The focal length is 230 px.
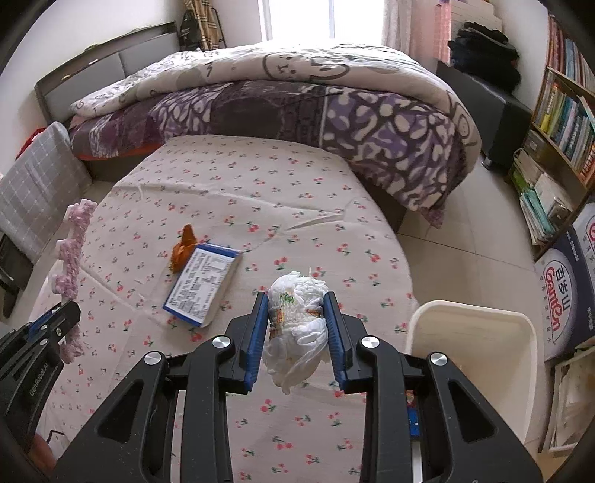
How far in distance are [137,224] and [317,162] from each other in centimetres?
32.4

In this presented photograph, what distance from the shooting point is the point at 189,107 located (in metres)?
0.464

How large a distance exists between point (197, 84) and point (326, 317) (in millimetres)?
702

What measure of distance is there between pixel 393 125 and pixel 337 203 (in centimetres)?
20.6

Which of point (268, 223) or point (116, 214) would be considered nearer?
point (268, 223)

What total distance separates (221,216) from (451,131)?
0.462 metres

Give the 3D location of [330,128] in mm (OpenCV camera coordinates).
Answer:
(63, -218, 401)

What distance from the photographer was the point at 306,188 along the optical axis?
0.331 meters

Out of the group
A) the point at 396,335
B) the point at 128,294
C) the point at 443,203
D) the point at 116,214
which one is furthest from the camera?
the point at 443,203

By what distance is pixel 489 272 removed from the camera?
501mm

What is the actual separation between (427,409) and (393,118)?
1.435ft

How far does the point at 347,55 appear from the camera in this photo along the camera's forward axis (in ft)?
1.409

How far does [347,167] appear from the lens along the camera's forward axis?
393mm

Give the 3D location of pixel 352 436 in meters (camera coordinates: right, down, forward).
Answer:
(0.049, 0.175, 0.145)

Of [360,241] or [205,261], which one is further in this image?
[360,241]

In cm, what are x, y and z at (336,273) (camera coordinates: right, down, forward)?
(4.3, 3.5, 24.9)

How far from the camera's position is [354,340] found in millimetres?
80

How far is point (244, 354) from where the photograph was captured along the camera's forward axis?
73 millimetres

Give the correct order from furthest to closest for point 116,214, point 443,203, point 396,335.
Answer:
point 443,203
point 116,214
point 396,335

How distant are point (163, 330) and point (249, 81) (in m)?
0.550

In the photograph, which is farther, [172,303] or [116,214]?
[116,214]

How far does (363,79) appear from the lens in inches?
14.74

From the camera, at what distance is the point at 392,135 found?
0.363 metres
